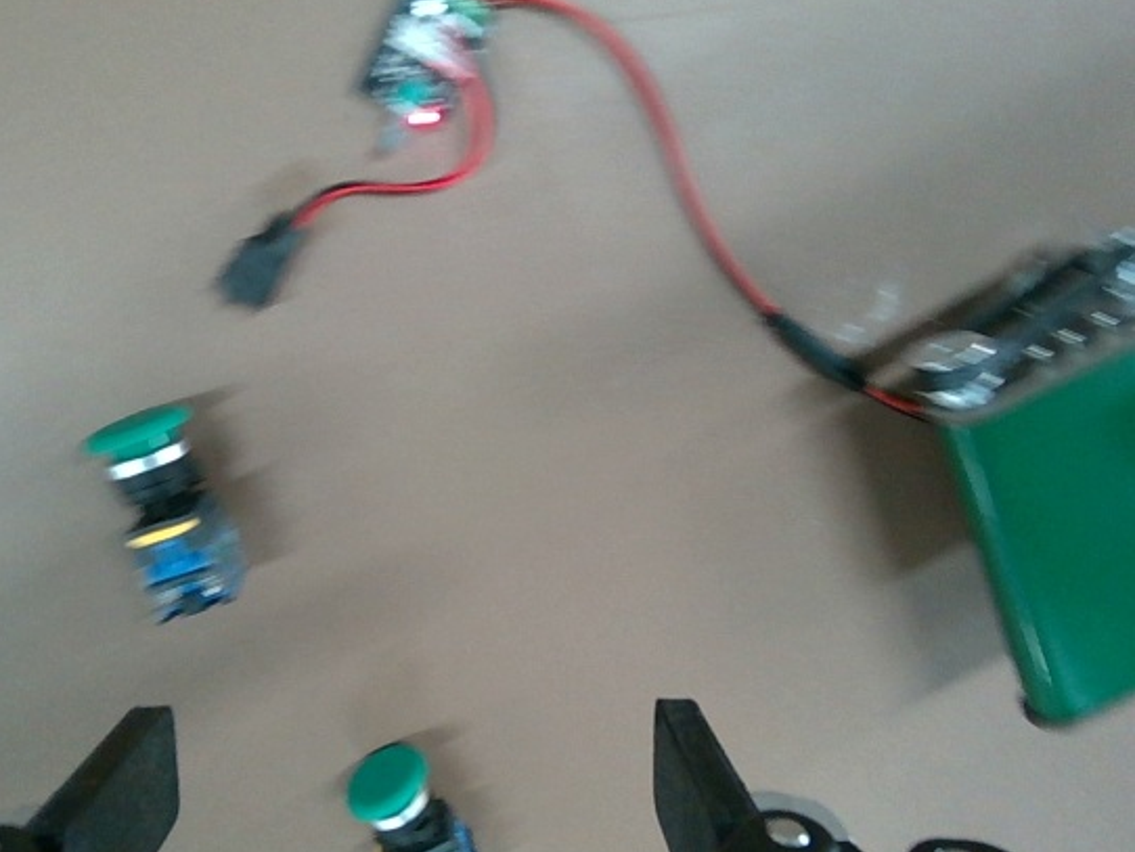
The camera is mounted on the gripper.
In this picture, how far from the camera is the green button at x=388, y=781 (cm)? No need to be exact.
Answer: 36 cm
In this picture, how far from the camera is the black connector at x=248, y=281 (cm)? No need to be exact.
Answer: 31 cm
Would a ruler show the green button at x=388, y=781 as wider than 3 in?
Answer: No
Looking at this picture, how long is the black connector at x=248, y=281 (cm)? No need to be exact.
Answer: 4 cm
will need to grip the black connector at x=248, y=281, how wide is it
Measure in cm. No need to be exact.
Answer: 2 cm
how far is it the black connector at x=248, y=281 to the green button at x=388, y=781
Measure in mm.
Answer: 223 mm
